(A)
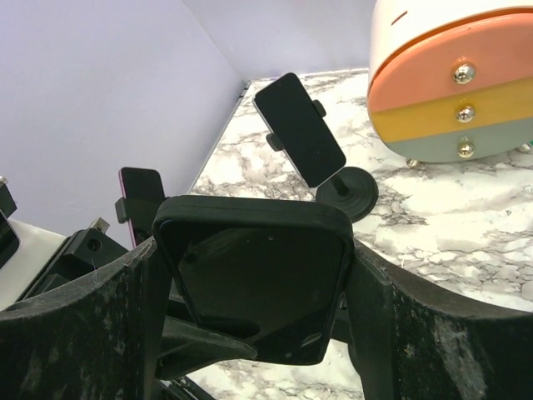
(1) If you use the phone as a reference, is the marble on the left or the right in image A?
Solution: right
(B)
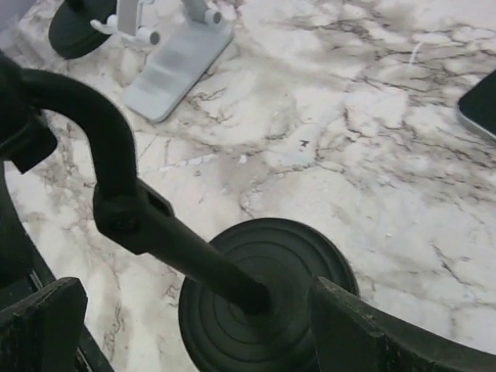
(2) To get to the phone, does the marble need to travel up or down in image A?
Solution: up
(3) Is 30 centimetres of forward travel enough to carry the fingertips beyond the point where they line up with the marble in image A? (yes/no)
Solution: yes
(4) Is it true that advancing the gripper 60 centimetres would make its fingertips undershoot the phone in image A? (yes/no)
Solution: no
